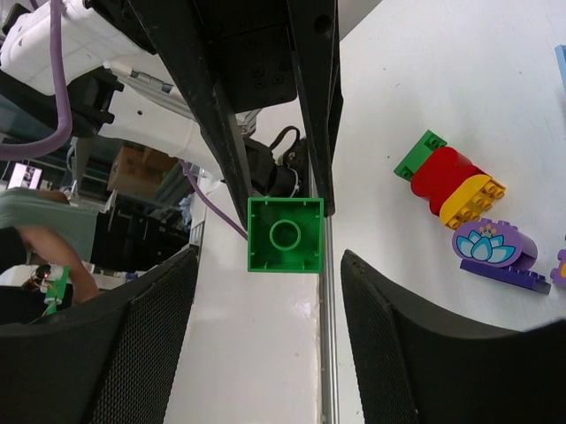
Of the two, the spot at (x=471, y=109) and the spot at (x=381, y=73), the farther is the spot at (x=381, y=73).
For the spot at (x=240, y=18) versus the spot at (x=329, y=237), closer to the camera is the spot at (x=240, y=18).
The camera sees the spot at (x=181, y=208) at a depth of 348.8cm.
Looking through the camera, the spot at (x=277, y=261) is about 15.1cm away.
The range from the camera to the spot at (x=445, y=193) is 36.3cm.
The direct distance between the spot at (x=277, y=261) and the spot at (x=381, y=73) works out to 49.8cm.
